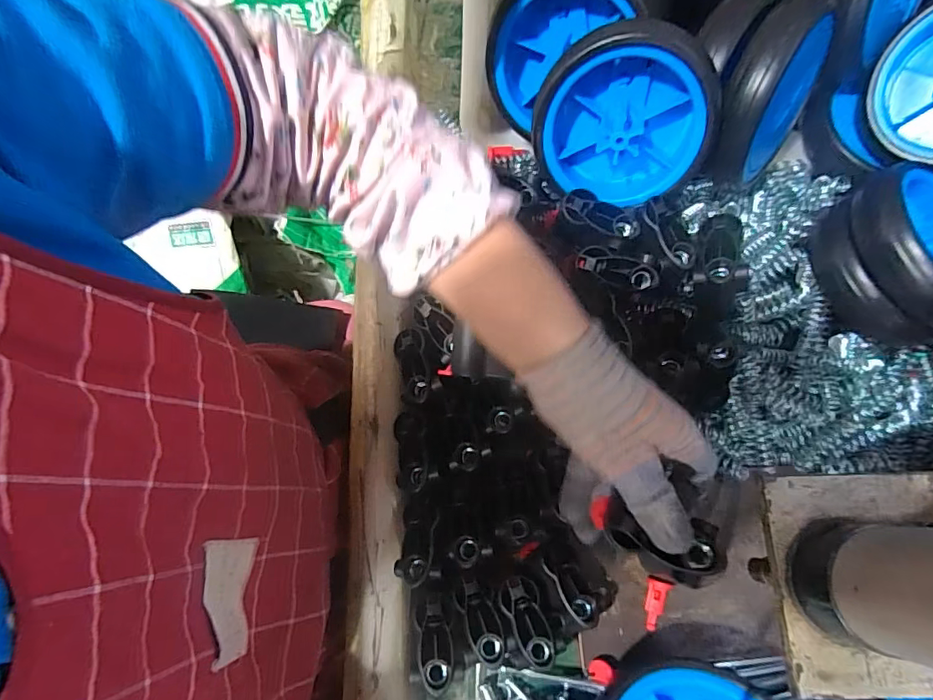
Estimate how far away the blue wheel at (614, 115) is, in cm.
38.5
